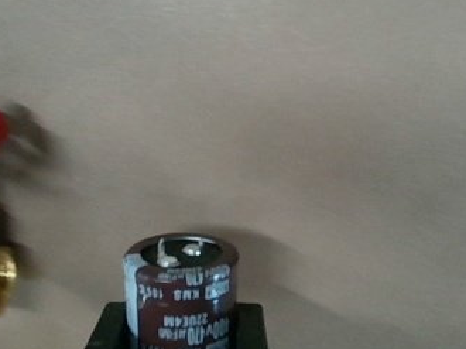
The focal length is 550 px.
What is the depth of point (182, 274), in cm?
13.5
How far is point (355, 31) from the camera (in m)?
0.159
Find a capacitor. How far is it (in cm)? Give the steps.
Pixel: (178, 274)
Opposite edges: (132, 335), (233, 335)
Apparent size = 233 − 132 = 101 px
Real size ≈ 2.7 cm
Distance from the camera = focal length × real size ÷ apparent size = 550 × 2.7 ÷ 101 = 14.7 cm
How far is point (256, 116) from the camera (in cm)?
16.9
